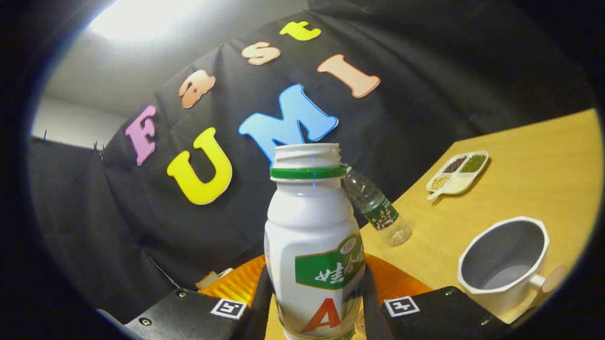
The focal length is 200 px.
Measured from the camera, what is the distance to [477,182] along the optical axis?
0.913ft

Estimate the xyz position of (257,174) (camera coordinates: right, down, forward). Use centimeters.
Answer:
(-18.2, 2.0, 77.4)

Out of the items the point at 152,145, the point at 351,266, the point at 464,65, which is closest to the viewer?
the point at 351,266

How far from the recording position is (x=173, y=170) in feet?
2.612

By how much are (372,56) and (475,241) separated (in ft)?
3.240

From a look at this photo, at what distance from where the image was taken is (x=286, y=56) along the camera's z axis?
2.789 feet

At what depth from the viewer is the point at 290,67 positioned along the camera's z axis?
0.841m

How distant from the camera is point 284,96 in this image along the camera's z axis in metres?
0.820

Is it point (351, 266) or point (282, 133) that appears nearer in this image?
point (351, 266)

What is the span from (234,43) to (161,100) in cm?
57.9

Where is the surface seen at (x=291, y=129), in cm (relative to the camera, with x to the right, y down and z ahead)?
(-4.5, -19.1, 79.5)

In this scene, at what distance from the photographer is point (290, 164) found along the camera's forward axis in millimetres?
91

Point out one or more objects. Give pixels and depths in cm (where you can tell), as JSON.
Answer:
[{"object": "white juice bottle", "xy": [314, 240], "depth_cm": 8.1}, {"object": "clear plastic water bottle", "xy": [376, 206]}, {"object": "orange round coaster", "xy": [361, 323]}, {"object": "wooden table", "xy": [530, 191]}, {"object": "white divided dish", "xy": [458, 173], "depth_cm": 36.9}, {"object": "white cup", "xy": [504, 263]}]

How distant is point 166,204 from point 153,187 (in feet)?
0.434

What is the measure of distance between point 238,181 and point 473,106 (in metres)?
1.075

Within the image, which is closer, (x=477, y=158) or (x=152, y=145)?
(x=477, y=158)

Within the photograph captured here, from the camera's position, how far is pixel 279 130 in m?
0.798

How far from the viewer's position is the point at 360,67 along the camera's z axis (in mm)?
795
